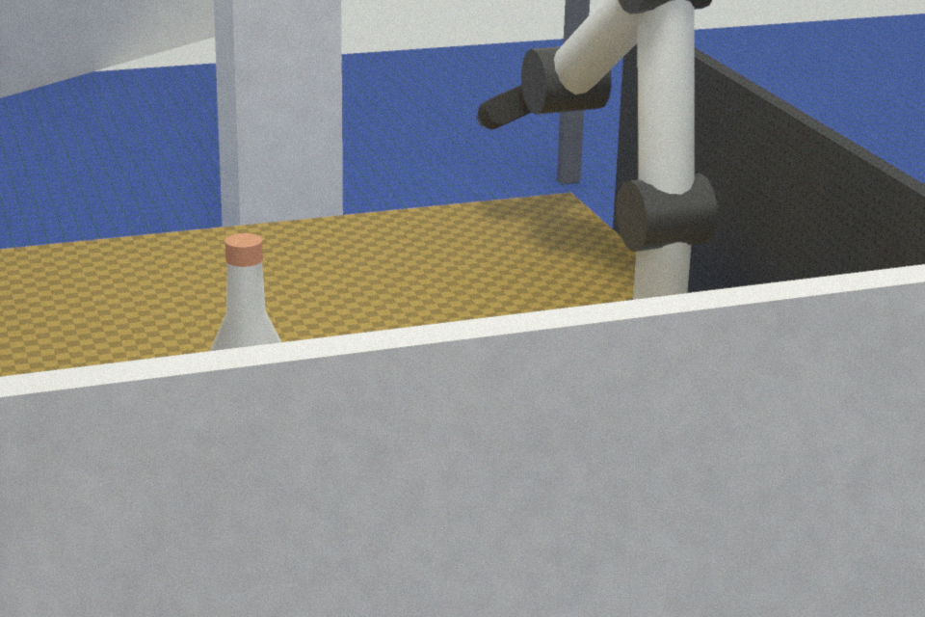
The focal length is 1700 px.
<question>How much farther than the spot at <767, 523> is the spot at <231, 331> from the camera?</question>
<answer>0.48 m</answer>
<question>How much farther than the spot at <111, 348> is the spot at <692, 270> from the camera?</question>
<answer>0.31 m</answer>
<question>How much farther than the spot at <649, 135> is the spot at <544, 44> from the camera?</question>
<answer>4.42 m</answer>
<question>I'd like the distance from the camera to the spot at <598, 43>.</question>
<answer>1.90 m</answer>
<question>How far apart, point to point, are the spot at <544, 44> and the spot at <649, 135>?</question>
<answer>4.49 m</answer>
